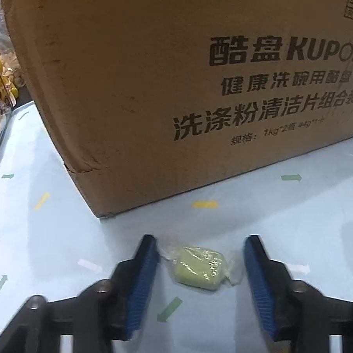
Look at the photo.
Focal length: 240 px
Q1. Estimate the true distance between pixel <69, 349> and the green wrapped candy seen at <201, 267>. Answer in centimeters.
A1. Roughly 8.3 centimeters in a straight line.

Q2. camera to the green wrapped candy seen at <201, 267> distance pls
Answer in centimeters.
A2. It's roughly 10.9 centimeters from the lens.

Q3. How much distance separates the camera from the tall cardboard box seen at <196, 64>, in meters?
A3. I'd say 0.081 meters.

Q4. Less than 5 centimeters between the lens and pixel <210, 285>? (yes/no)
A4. No.

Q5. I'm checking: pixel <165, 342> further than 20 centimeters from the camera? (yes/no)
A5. No.

